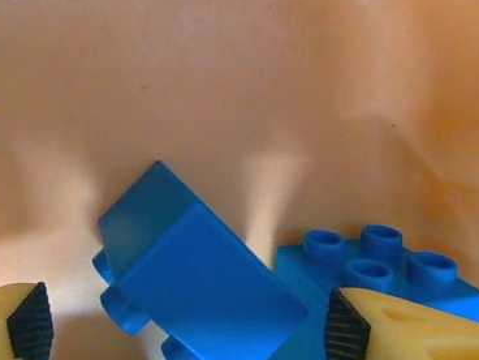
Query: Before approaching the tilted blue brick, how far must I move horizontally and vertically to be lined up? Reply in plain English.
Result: Lining up the fingers on the tilted blue brick means moving them 1 mm to the right and 12 mm up.
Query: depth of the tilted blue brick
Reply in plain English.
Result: The tilted blue brick sits 84 mm from the camera.
